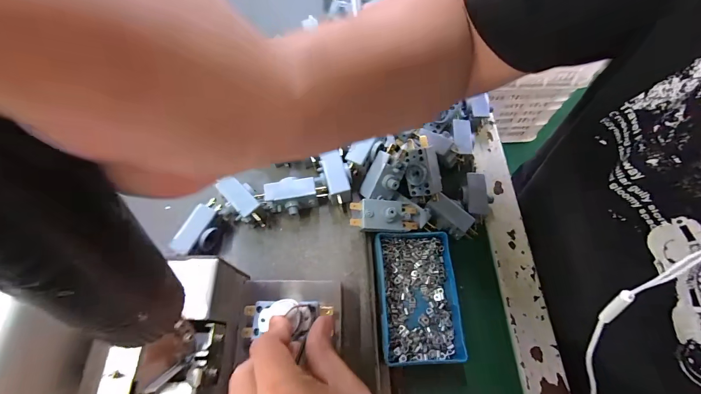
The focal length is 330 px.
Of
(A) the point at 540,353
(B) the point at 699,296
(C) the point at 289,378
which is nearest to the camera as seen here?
(C) the point at 289,378

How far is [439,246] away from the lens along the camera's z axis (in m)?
0.32

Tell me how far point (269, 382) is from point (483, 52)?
9.59 inches

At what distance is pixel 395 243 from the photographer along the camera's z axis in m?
0.32

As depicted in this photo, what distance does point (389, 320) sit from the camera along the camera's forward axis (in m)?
0.30

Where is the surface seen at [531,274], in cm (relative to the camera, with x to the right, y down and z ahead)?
(17.8, 7.6, 32.3)

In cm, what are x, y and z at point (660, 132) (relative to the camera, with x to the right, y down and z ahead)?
(17.8, -3.7, 18.9)

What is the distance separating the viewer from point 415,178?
320mm

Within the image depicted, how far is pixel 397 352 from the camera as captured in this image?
0.28 metres

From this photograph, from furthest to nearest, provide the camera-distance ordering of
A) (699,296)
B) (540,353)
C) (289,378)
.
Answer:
(540,353)
(699,296)
(289,378)

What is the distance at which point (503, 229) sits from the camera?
34.3 cm

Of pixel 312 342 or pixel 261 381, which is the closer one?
pixel 261 381

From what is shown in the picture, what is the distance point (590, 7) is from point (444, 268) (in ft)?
0.74

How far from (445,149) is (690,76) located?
0.18 metres

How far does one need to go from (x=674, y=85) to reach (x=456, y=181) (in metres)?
0.19

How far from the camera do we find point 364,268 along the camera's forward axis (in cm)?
30.2

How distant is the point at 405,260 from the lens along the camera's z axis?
321 mm

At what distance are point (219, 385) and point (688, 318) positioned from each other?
0.29 meters

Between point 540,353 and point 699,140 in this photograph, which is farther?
point 540,353

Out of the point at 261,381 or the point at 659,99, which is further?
the point at 659,99

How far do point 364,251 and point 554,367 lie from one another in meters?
0.19

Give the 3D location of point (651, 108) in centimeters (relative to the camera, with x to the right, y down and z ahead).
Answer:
(19.0, -5.6, 20.7)

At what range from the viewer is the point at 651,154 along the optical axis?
0.20 metres
